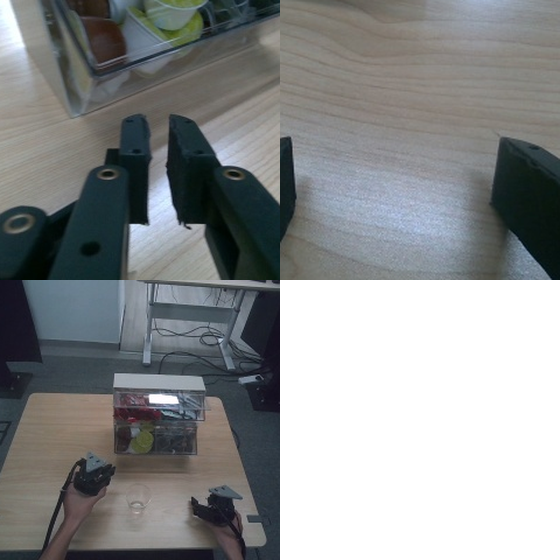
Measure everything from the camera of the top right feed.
Q: Say the depth of the bare wooden table located at <373, 62>. Answer in a sentence.
A: The camera is separated from the bare wooden table located at <373, 62> by 5.4 inches.
Q: Is it more than 2.9 inches from the camera to the surface at <431, 257>? (Y/N)
A: Y
Q: How far is the surface at <384, 128> from me, looking through this camera? Answer in a sentence.
A: From where the picture was taken, the surface at <384, 128> is about 4.7 inches away.
Q: Along the viewing direction, how far away is the surface at <488, 67>? Answer in a sentence.
A: From the lens, the surface at <488, 67> is about 5.7 inches away.
Q: I need the actual distance from the bare wooden table located at <373, 62> to the surface at <488, 67>, not the on-screen one. Answer in a sentence.
A: The bare wooden table located at <373, 62> and the surface at <488, 67> are 2.1 inches apart.
Q: between the surface at <383, 22> and the surface at <344, 114> which is further from camera
Answer in a sentence.
A: Of the surface at <383, 22> and the surface at <344, 114>, the more distant from the viewpoint is the surface at <383, 22>.
Q: Any idea how far the surface at <384, 128> is from the surface at <431, 257>? Answer in a sentence.
A: The surface at <384, 128> and the surface at <431, 257> are 2.0 inches apart.
Q: What's the distance between the surface at <307, 158> and the surface at <383, 22>? Answer in a sentence.
A: As the crow flies, the surface at <307, 158> to the surface at <383, 22> is 3.2 inches.
